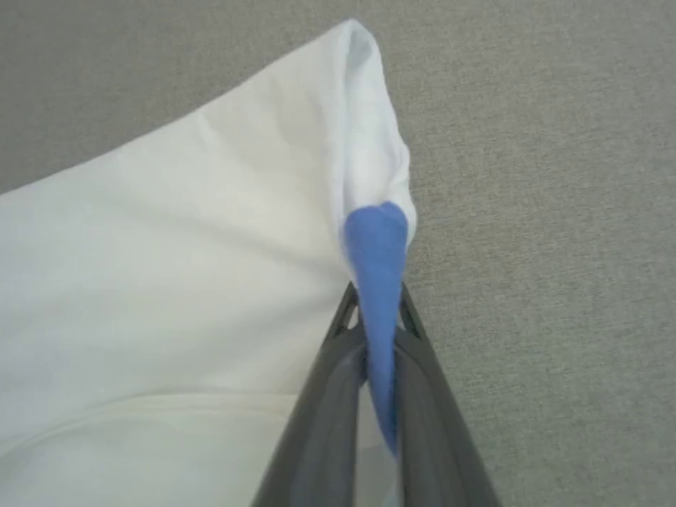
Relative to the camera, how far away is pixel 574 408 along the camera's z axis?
128mm

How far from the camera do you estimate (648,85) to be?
15.3 centimetres

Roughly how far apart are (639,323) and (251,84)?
0.665 ft

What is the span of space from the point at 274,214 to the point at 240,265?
0.028 metres

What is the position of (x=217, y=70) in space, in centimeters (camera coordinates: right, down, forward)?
(-6.0, -9.2, 17.6)

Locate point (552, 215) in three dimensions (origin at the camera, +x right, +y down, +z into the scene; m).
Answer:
(0.093, -0.017, 0.143)

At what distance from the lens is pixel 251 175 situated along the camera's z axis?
16.3 cm

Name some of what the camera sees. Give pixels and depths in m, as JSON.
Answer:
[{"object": "garment", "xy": [124, 282], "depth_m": 0.164}]

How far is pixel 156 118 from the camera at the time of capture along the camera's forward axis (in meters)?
0.172

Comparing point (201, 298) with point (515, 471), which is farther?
point (201, 298)

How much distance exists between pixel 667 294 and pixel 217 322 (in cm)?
19.2

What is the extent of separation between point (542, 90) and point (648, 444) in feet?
0.519

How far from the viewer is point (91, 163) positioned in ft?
0.561

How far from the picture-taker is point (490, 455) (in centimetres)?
12.9

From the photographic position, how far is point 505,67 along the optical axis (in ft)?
0.522

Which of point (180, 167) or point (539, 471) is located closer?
point (539, 471)

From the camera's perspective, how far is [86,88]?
182 millimetres
